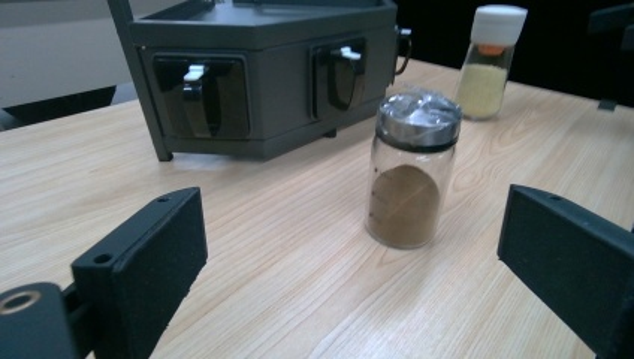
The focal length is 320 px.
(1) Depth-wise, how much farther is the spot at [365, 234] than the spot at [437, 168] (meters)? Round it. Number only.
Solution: 0.05
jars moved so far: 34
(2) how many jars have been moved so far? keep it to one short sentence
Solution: 34 jars have been moved so far.
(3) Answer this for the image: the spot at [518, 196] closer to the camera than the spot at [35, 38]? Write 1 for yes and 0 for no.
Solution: 1
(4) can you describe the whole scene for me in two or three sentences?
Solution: two dark gripper jaws reach in from the left and right over a light wood-grain tabletop, with a clear jar of brown powder standing between them. behind it is a black rack-like unit with glossy dark compartments and handles. a white-capped jar holding something pale yellow stands further back on the right.
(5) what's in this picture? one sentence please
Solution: a clear jar of brown powder with a shiny silver lid stands on a light wood surface between two dark gripper jaws, with a black rack and another jar behind it.
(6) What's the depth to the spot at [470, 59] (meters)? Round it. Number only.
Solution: 0.47
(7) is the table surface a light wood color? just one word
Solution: yes
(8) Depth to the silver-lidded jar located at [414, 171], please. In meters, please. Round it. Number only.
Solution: 0.24
